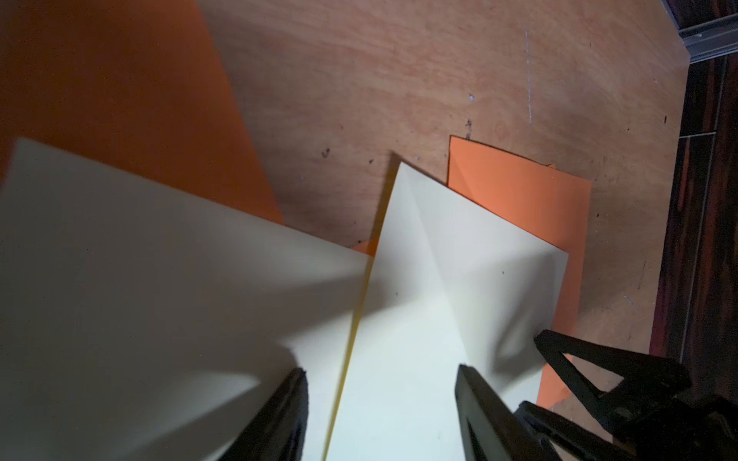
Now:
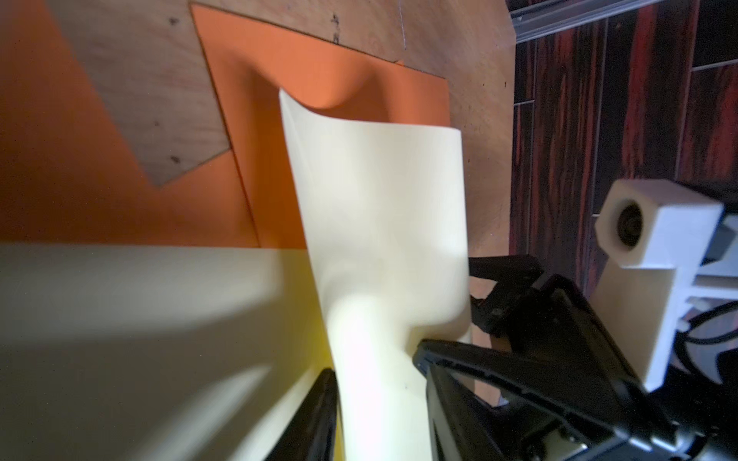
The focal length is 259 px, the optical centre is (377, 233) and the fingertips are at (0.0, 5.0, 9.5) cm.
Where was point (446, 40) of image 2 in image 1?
[578, 100]
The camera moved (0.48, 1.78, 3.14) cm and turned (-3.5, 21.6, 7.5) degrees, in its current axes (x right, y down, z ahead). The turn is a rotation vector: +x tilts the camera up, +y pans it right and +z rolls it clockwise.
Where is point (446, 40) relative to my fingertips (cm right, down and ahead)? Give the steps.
Match in image 1: (578, 100)
Lens distortion: small, but non-square pixels can throw off triangulation
Depth: about 20.7 cm
Right of the camera: about 5.4 cm
Down from the camera: about -14.4 cm
From the fingertips = (right, down, depth) - fingertips = (5.4, -14.4, 20.7) - (0.0, 5.0, 9.5) = (5.4, -19.4, 11.2) cm
Would closing now pinch that exact spot? no
